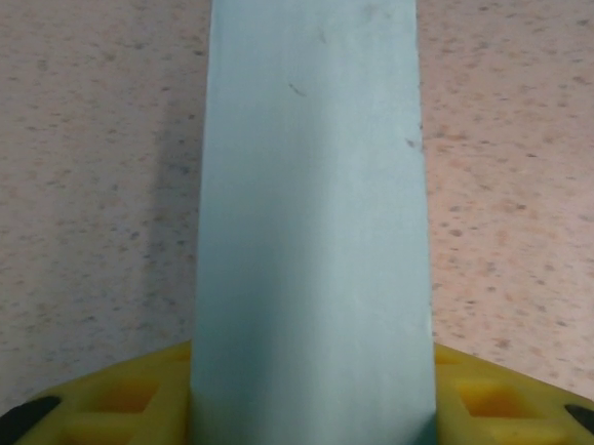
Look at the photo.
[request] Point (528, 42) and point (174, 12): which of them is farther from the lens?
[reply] point (174, 12)
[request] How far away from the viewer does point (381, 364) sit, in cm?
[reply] 6.4
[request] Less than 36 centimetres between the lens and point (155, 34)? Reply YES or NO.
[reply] YES
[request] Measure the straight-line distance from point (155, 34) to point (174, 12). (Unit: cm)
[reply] 1.6
